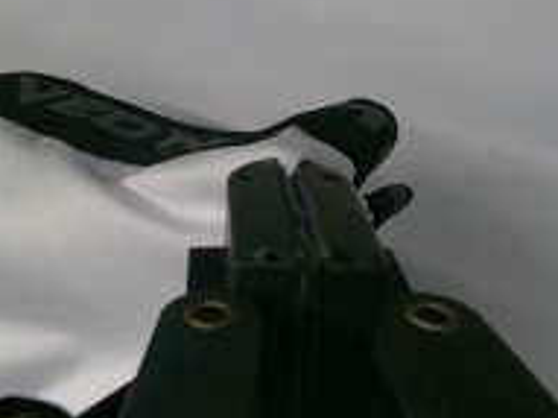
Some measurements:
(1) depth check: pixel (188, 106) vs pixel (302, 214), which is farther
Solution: Pixel (188, 106)
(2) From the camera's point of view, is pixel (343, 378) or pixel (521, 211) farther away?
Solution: Pixel (521, 211)
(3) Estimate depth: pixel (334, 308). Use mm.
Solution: 76 mm
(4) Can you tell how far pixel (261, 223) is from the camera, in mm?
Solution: 85 mm
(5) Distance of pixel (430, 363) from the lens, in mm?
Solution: 65 mm
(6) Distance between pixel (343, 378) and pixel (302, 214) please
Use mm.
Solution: 22 mm
